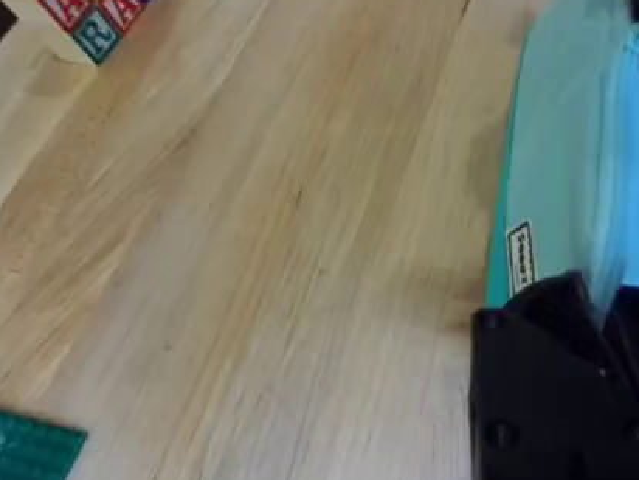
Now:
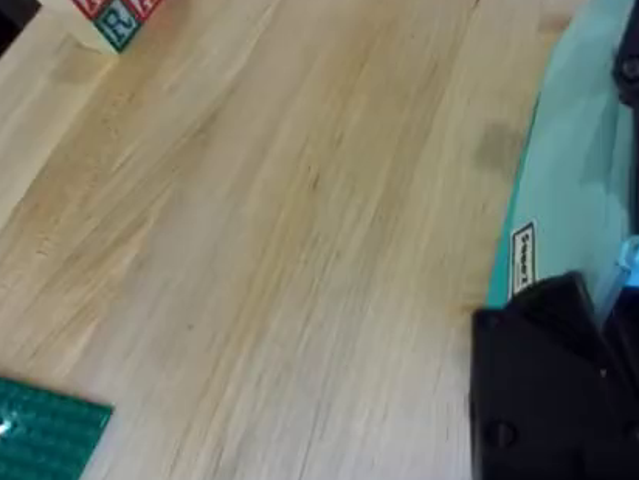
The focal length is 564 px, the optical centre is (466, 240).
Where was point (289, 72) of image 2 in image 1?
[272, 85]
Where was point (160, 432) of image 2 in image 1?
[136, 458]
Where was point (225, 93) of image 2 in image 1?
[206, 107]
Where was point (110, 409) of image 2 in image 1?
[84, 434]
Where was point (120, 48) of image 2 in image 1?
[98, 61]
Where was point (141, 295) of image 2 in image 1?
[118, 315]
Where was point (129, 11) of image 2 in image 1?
[108, 23]
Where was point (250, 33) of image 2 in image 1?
[232, 46]
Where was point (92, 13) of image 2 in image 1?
[69, 25]
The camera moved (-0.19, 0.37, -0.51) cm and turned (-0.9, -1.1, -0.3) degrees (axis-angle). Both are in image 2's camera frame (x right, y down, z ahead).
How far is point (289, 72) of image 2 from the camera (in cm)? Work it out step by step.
Match in image 1: (272, 85)
Lens distortion: small
With the camera's turn undone = (272, 85) rotated by (0.9, 1.1, 0.3) degrees = (284, 75)
Shift in x = 284 - 289 = -5 px, too small to triangulate
Estimated depth: about 36.3 cm
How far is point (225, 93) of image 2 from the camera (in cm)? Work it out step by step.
Match in image 1: (206, 107)
Lens distortion: small
With the camera's turn undone = (206, 107) rotated by (0.9, 1.1, 0.3) degrees = (219, 97)
Shift in x = 219 - 225 = -6 px, too small to triangulate
Estimated depth: about 36.0 cm
